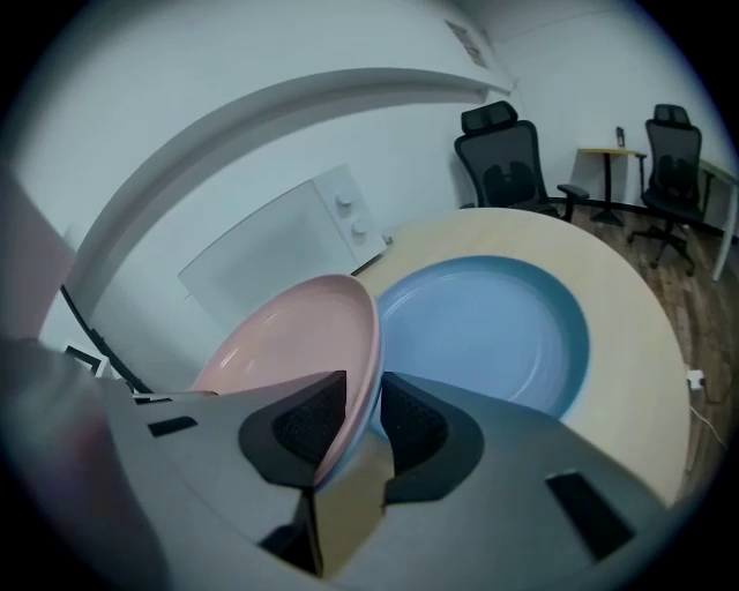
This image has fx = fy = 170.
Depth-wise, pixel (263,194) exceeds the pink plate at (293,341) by 431 millimeters.
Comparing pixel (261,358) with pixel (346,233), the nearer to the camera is pixel (261,358).
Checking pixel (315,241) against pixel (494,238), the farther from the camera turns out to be pixel (315,241).
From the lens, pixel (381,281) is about 365 millimeters away.
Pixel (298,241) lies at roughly 353 millimeters from the camera.
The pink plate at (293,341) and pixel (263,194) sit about 717 millimeters from each other.
